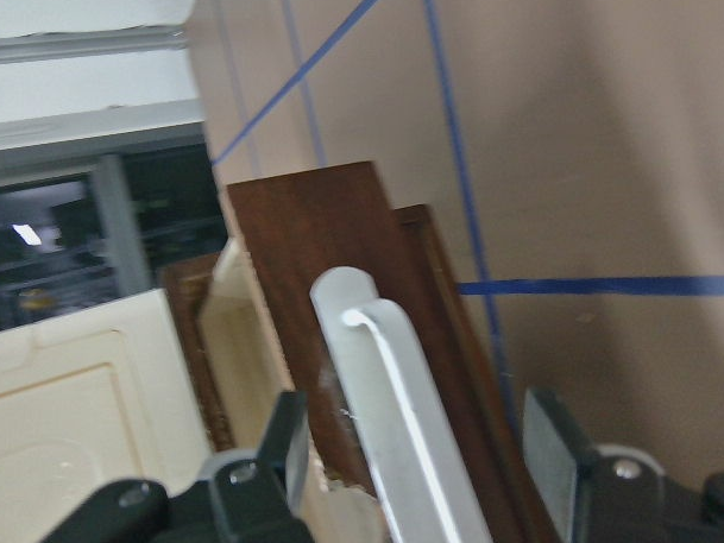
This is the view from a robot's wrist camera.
1. Let me check the distance from the handle at 396,408 to point 599,197.
Approximately 6.8 inches
2. Is distance camera to point 220,63 smaller than 80 inches?
Yes
3. closer to camera: the handle at 396,408 or point 614,62?
The handle at 396,408
4. Please report the distance between the lens and point 571,365.
Approximately 14.4 inches
5. What's the camera's distance to point 599,197?
Approximately 12.0 inches
6. How far away from the viewer does point 362,25 sit?
Approximately 19.7 inches
7. What's the depth to point 571,360?
Approximately 14.3 inches
